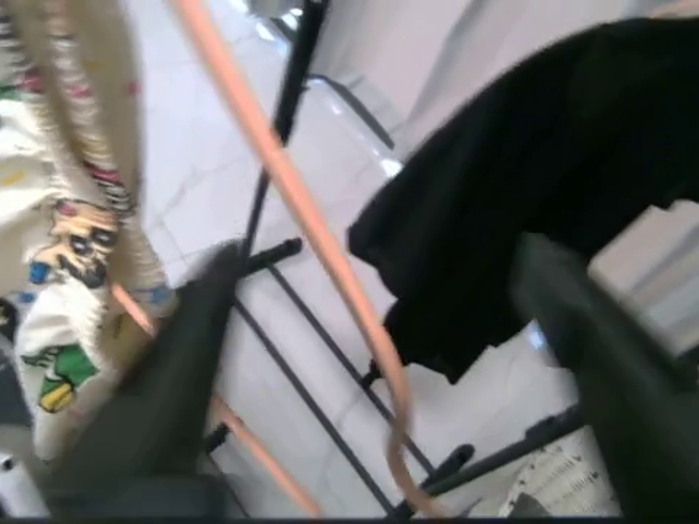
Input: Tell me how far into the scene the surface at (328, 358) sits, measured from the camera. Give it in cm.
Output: 123.2 centimetres
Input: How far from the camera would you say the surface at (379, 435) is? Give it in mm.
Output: 1150 millimetres
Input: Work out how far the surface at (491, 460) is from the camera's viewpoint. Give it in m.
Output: 0.824 metres
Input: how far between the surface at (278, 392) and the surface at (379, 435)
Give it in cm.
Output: 26.8 centimetres
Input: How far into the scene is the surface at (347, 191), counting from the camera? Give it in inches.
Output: 64.4 inches
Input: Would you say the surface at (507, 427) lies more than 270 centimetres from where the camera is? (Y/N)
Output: N
